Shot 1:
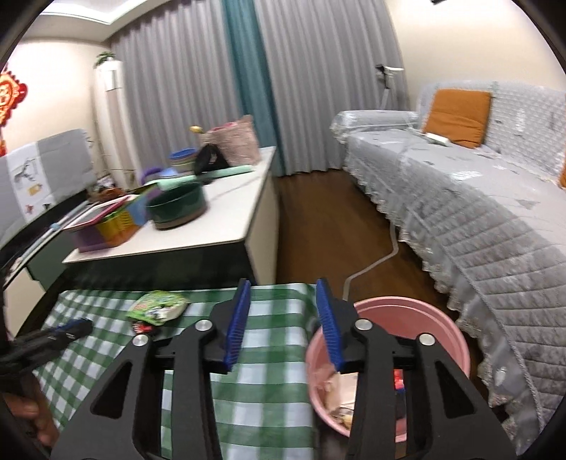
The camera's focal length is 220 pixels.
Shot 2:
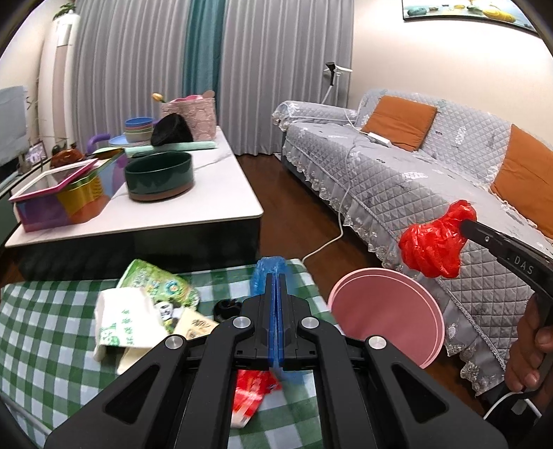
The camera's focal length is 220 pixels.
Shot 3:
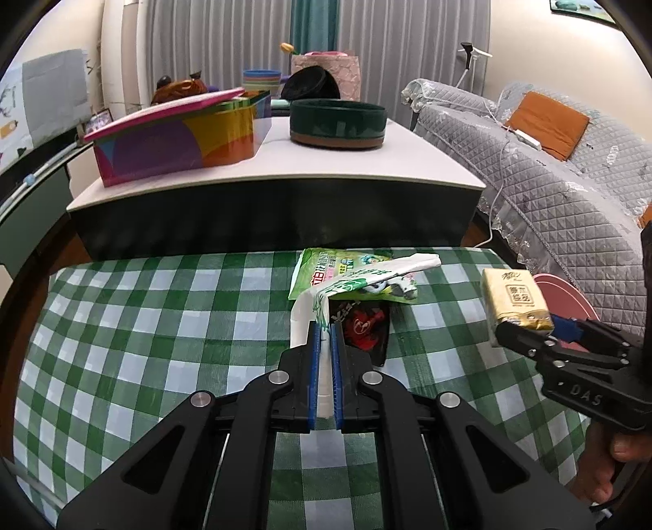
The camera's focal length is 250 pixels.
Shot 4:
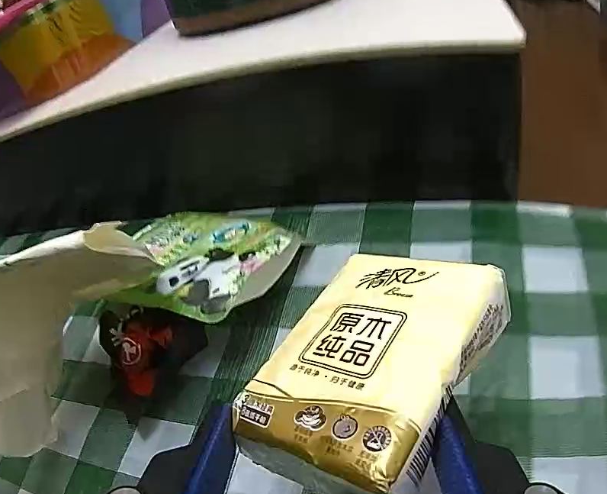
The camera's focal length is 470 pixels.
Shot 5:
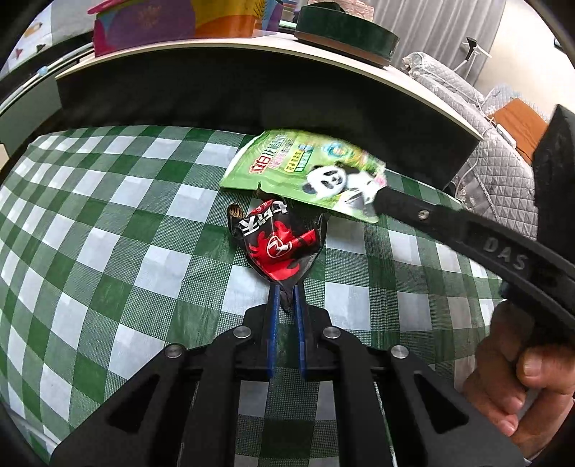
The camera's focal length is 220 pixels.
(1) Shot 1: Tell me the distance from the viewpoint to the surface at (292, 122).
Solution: about 191.0cm
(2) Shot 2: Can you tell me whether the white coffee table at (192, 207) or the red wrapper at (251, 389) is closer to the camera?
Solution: the red wrapper
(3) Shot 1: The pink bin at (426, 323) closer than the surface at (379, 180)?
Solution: yes
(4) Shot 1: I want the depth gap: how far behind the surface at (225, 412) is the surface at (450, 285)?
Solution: about 30.1cm
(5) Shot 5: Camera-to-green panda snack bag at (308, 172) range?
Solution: about 15.2cm
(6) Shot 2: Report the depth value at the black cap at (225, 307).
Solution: about 26.4cm
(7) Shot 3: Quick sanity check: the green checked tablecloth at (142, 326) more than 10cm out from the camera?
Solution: yes
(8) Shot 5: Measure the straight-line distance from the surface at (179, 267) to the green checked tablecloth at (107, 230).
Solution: about 7.1cm
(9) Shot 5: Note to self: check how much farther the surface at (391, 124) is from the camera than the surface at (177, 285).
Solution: about 6.9cm
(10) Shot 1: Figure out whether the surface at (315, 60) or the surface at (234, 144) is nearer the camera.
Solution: the surface at (234, 144)
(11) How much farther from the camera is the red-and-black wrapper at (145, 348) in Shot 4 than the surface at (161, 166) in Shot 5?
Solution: 4.5cm
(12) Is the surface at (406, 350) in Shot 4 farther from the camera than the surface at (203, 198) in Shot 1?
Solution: no
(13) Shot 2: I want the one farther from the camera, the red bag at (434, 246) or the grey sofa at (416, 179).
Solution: the grey sofa
